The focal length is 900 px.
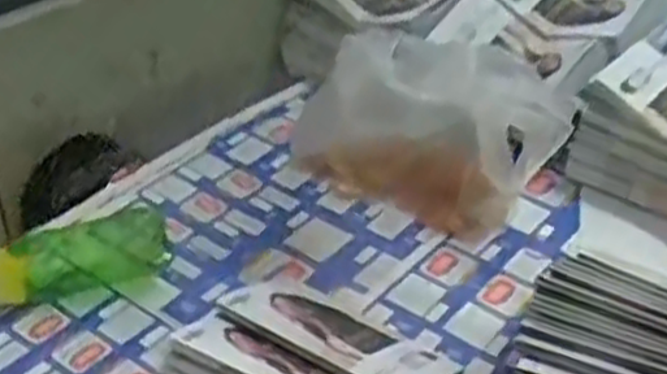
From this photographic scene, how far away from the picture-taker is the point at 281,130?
0.980m

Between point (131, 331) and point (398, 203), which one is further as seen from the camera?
point (398, 203)

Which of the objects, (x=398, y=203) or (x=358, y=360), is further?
(x=398, y=203)

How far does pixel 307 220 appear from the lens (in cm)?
85.9

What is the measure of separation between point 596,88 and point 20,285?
57.2cm

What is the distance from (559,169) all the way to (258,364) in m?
0.419

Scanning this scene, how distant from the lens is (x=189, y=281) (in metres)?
0.789

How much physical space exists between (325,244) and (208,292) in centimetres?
12.2

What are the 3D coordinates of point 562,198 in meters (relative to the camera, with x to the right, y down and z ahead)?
(0.239, 0.011, 0.933)

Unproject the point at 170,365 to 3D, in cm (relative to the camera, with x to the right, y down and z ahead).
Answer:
(-11.6, 12.8, 64.8)

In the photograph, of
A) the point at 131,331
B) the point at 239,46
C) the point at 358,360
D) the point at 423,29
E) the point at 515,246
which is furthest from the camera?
the point at 239,46

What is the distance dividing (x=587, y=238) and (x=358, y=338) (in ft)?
0.919

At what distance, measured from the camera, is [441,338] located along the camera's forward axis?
0.729 meters

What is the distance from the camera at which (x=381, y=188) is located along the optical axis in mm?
888

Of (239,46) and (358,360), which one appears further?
(239,46)

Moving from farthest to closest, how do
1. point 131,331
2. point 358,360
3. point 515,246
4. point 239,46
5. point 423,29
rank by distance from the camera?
1. point 239,46
2. point 423,29
3. point 515,246
4. point 131,331
5. point 358,360

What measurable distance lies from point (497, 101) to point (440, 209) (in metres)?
0.133

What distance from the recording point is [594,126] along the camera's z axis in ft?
2.909

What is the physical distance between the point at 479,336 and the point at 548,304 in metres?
0.074

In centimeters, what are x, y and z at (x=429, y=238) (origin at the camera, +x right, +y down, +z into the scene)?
(9.1, 4.9, 85.0)

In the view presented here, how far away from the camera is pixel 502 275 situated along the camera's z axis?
803 millimetres

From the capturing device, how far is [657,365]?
2.101 feet

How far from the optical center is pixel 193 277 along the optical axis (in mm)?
791
